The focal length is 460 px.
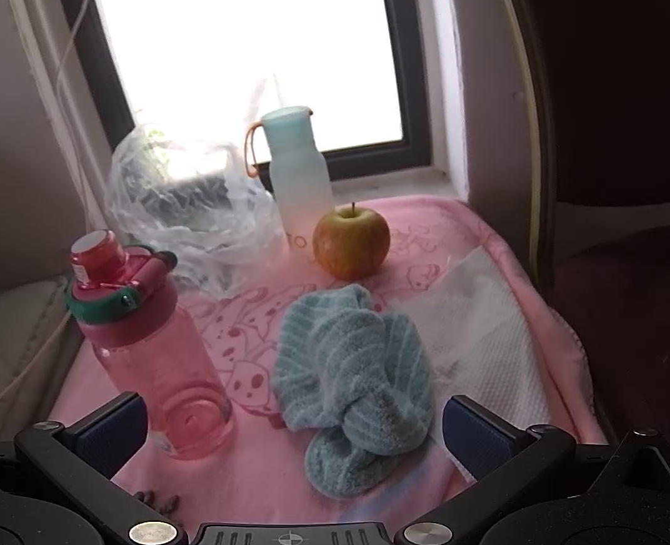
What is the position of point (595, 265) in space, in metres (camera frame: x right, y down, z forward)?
(0.285, -0.010, 0.455)

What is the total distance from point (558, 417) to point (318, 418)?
0.192 metres

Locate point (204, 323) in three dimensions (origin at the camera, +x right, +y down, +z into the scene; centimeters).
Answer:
(-13.4, 5.2, 47.0)

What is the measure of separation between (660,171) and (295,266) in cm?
47.3

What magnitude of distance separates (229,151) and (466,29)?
31.3 centimetres

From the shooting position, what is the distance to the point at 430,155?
2.268ft

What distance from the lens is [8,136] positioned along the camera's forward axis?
505mm

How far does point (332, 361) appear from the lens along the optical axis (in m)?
0.291

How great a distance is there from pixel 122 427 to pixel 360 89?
644 mm

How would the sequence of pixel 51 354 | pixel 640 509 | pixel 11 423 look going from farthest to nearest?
1. pixel 51 354
2. pixel 11 423
3. pixel 640 509

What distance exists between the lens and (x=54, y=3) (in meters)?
0.486

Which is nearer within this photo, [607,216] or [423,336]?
[423,336]

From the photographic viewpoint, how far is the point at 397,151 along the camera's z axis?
689 mm

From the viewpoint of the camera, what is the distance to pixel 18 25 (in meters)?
0.428

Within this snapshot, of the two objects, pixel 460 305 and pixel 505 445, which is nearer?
pixel 505 445

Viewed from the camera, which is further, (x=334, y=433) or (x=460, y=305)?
(x=460, y=305)

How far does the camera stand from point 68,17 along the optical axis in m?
0.519

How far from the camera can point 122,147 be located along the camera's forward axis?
42.2 cm

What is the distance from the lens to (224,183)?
510 millimetres

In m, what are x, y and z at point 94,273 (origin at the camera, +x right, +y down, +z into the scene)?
(-0.141, 0.000, 0.250)

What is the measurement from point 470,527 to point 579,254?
50.3 cm

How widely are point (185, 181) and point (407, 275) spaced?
10.27 inches

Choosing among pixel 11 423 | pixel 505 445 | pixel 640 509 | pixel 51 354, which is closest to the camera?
pixel 640 509
